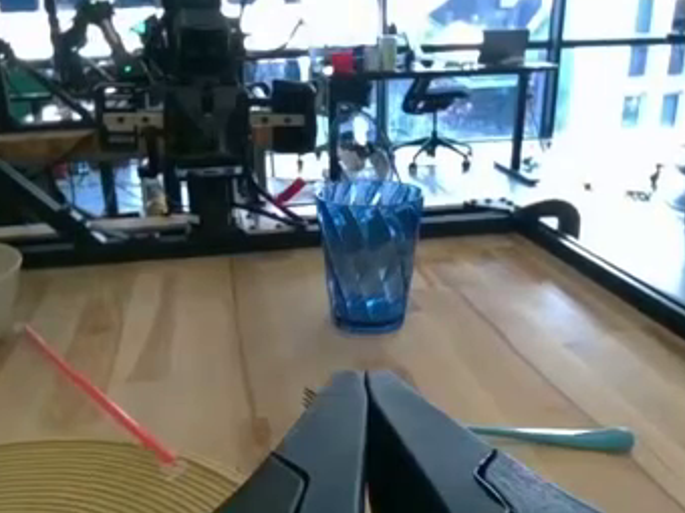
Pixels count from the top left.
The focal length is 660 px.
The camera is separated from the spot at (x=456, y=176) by 182.7in.
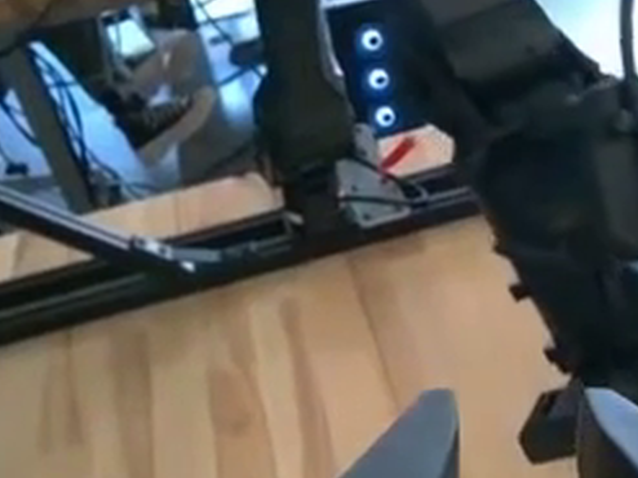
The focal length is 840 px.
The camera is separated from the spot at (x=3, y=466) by 26.6in.
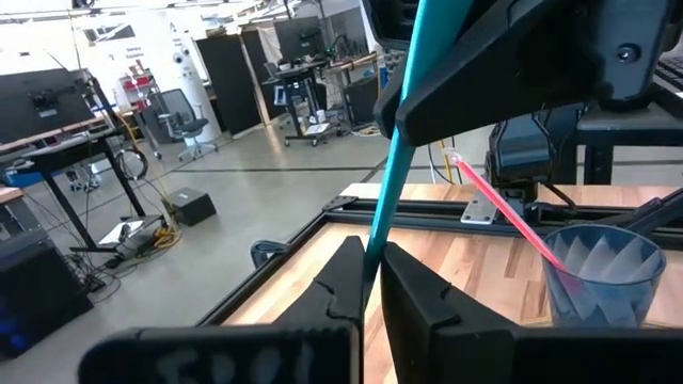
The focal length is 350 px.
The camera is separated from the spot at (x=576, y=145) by 29.7in.
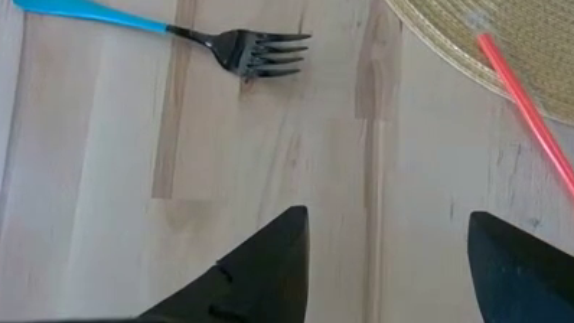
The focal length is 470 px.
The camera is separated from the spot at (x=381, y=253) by 8.9in.
